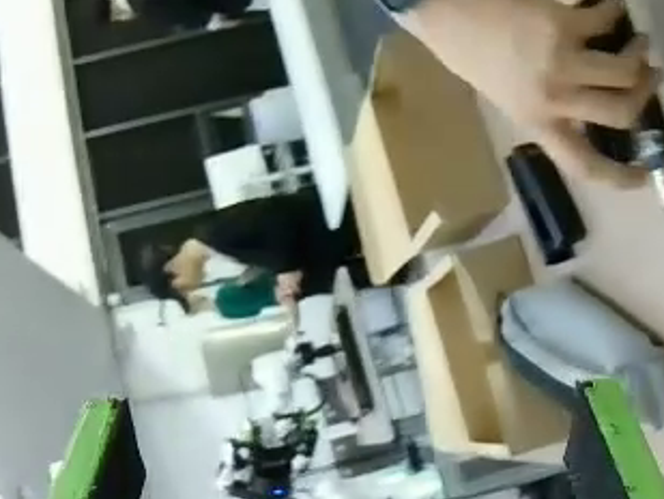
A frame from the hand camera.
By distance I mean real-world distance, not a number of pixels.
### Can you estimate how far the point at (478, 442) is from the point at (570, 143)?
0.62 m

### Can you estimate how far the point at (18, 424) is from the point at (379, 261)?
3.24 m

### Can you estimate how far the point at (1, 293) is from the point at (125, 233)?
2.58 m

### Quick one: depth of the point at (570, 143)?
0.46 m

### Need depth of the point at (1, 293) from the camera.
4.02 m

